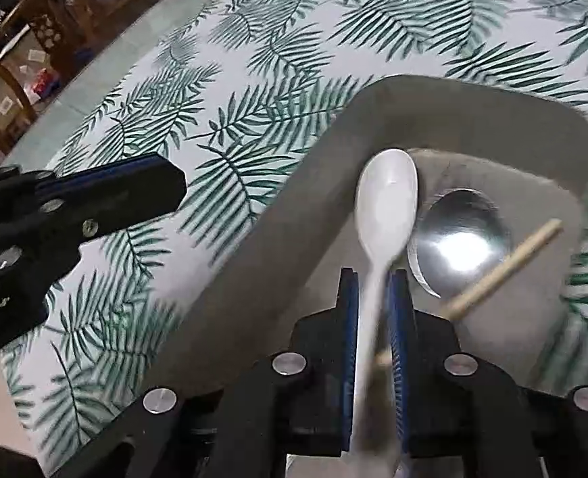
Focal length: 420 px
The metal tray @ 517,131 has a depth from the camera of 171 millimetres.
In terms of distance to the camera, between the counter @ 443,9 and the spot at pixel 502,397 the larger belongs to the counter @ 443,9.
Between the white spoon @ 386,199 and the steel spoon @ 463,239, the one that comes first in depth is the steel spoon.
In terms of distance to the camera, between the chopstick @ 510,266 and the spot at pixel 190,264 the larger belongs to the spot at pixel 190,264.
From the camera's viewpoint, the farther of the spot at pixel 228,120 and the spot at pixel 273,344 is the spot at pixel 228,120.
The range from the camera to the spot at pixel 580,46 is 216 millimetres.
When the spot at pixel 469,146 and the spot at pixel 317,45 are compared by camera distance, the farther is the spot at pixel 317,45.
